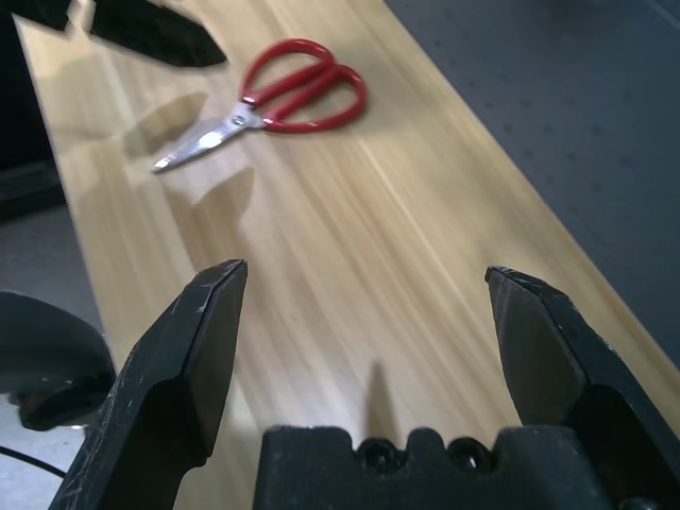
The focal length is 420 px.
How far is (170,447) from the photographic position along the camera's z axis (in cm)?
8.0

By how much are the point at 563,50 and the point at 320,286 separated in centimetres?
19.7

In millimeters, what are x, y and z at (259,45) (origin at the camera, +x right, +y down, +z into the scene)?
(-59, -166, 331)

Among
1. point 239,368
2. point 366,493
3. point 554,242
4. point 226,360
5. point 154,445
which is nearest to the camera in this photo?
point 366,493

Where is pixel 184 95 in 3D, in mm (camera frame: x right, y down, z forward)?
(-106, -113, 297)

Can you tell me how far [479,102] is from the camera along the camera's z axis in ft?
1.035

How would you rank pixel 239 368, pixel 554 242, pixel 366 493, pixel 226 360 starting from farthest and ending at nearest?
pixel 554 242 > pixel 239 368 > pixel 226 360 > pixel 366 493

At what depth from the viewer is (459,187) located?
11.41 inches

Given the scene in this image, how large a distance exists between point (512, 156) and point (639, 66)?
101 millimetres

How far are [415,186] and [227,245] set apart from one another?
0.131m

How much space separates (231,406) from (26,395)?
294 millimetres

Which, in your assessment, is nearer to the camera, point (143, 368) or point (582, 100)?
point (143, 368)

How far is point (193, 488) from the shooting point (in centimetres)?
19.3

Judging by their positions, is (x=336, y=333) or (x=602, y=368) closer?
(x=602, y=368)

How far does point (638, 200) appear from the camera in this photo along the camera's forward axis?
0.235m

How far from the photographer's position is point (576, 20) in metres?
0.229

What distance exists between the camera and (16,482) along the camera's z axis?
659 millimetres

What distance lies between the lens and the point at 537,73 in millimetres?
263

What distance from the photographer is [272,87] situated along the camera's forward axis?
0.995 ft

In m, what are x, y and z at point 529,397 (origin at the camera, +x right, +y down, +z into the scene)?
(0.045, 0.033, 0.096)

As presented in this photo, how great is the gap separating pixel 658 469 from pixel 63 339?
0.422 m

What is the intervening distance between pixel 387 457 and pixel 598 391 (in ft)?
0.142

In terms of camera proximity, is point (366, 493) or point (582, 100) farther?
point (582, 100)
